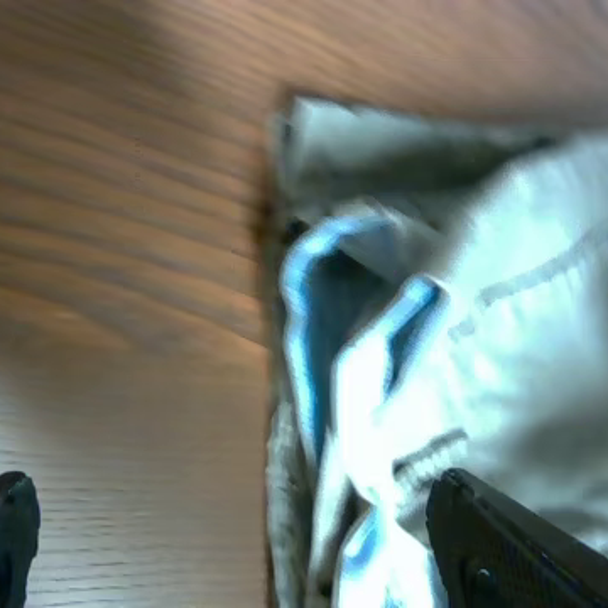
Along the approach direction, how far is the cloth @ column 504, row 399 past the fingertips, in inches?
5.3 inches
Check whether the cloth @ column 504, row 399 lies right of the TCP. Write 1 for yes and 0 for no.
1
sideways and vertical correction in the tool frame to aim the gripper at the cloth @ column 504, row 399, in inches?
right by 4.8 inches, down by 3.0 inches
